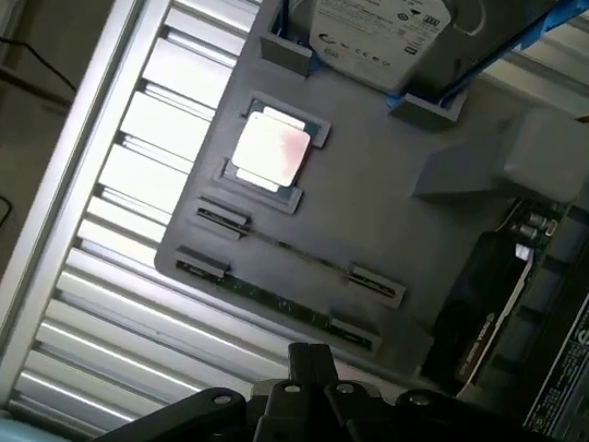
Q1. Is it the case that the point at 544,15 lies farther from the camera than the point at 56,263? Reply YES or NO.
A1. NO

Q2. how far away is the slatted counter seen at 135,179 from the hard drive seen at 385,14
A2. 192 millimeters

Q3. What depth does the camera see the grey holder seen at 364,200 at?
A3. 293 millimeters

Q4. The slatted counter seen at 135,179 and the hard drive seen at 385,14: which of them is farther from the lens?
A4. The slatted counter

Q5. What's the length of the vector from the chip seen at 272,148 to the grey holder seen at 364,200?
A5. 72 millimeters

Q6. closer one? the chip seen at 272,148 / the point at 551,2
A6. The point at 551,2

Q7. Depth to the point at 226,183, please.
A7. 280 millimeters

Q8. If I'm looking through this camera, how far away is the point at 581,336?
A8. 289 millimeters

